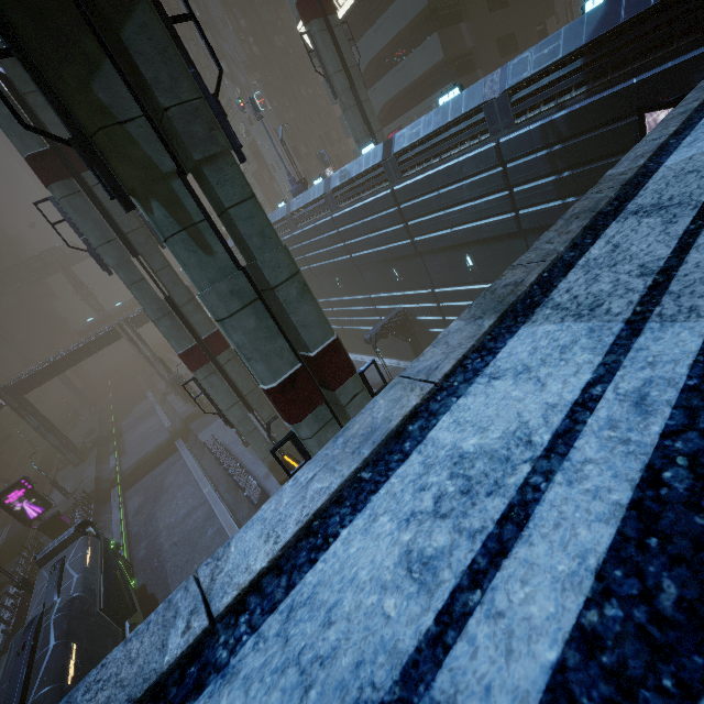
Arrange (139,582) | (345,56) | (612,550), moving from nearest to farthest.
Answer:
1. (612,550)
2. (345,56)
3. (139,582)

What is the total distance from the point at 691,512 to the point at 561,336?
89 cm

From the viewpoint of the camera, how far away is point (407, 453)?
145 centimetres

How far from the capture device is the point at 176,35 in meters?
6.48

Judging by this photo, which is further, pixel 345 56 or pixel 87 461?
pixel 87 461

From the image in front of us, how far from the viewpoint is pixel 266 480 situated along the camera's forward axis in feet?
74.7

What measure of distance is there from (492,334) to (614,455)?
3.14ft

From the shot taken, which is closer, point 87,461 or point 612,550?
point 612,550

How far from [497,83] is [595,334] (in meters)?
16.0

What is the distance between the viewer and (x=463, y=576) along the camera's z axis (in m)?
0.93

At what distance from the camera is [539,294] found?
6.68ft

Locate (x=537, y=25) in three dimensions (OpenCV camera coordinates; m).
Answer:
(15.90, -27.99, 30.20)

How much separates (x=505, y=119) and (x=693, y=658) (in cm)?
1637

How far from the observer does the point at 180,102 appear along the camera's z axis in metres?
6.33

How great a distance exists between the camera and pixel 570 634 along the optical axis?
742 mm

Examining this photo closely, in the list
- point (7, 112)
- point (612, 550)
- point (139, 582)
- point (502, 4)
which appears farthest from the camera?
point (502, 4)

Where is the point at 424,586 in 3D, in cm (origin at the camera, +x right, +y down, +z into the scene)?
(20, 64, 96)

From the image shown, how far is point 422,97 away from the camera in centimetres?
2747

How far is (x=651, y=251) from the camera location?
1.82 metres

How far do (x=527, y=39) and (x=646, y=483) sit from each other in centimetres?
4043

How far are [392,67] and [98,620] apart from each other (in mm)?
38979

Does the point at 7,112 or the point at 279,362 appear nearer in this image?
the point at 279,362

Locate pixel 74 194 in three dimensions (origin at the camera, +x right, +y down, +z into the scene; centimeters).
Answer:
(-1092, -620, 1384)
